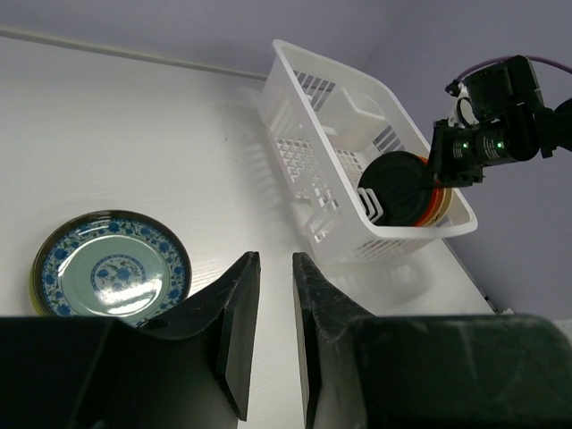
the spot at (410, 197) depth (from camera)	0.606 metres
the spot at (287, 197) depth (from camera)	0.618 metres
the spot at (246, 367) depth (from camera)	0.111 metres
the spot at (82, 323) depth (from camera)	0.034 metres
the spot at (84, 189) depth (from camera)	0.431 metres
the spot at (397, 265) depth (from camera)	0.664 metres
